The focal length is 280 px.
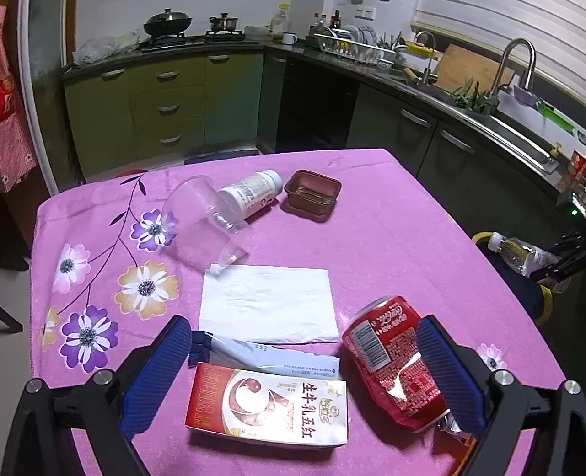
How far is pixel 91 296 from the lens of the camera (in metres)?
0.247

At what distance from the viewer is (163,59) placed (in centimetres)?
126.6

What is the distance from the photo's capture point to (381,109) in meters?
1.004

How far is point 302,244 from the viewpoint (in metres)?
0.345

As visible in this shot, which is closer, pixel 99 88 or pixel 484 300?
pixel 484 300

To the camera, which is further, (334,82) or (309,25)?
(309,25)

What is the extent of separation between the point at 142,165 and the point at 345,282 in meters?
1.802

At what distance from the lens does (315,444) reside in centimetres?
15.6

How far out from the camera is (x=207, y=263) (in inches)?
12.03

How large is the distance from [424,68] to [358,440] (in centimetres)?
166.6

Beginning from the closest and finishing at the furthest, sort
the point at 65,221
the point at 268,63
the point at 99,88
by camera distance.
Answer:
the point at 65,221
the point at 99,88
the point at 268,63

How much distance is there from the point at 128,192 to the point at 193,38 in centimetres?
177.1

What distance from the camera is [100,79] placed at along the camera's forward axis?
1.118m

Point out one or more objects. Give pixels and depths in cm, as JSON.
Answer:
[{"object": "pink floral tablecloth", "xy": [397, 253], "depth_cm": 35.6}, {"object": "dented red can", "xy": [393, 367], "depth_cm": 19.1}]

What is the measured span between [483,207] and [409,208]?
543 mm

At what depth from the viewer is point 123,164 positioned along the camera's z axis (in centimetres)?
156.6

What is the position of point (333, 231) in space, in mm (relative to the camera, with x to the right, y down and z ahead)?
(53, -9, 370)

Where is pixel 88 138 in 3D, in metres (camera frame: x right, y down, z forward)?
(-1.254, -0.608, 1.303)
